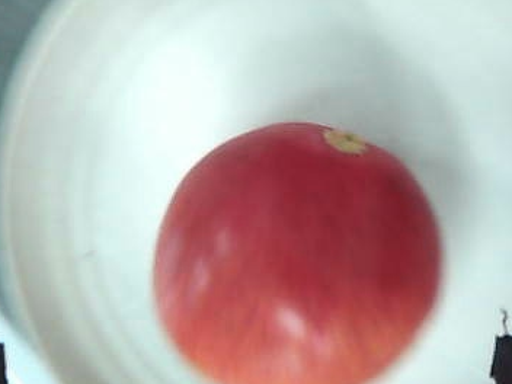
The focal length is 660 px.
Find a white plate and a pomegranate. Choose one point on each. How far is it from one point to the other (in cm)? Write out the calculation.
White plate: pixel (368, 6), depth ≈ 18.5 cm
Pomegranate: pixel (297, 265), depth ≈ 14.4 cm
Difference across the image ≈ 7.3 cm
Depth difference = 18.5 - 14.4 = 4.1 cm
Total distance = √(difference across the image² + depth difference²) = √(7.3² + 4.1²) = 8.4 cm
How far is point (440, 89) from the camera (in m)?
0.19
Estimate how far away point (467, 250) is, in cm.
19.9
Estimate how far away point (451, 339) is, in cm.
20.6
